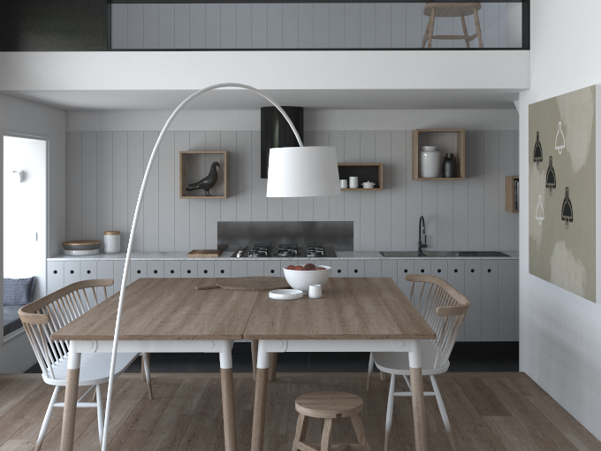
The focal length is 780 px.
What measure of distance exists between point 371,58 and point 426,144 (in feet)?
6.90

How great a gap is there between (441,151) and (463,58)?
6.60ft

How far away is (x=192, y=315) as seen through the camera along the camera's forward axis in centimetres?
433

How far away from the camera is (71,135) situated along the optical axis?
769 cm

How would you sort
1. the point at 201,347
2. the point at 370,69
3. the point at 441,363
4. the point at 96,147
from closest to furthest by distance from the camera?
the point at 201,347
the point at 441,363
the point at 370,69
the point at 96,147

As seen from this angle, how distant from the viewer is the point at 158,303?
4714mm

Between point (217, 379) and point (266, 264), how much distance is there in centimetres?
156

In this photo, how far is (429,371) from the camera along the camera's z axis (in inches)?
169

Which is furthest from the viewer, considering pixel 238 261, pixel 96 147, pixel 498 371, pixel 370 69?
pixel 96 147

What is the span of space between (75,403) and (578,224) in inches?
117

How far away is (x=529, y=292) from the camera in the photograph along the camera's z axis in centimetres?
586

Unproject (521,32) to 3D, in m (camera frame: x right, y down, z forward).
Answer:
(1.66, -1.46, 5.80)

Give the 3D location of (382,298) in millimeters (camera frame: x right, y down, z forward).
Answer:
(509, 449, 4875)

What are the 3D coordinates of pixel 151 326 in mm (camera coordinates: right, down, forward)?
(-755, 512, 4023)

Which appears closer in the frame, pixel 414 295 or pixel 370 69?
pixel 370 69

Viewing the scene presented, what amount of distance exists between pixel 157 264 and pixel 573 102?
4.04 meters

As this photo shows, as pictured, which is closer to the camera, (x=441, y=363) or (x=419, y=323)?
(x=419, y=323)

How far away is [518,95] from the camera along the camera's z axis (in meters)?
6.32

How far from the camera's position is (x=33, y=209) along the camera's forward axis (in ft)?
23.6

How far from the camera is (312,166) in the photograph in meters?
4.51

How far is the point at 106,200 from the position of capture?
7731 mm

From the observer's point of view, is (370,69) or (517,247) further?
(517,247)

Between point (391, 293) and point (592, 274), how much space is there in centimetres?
126
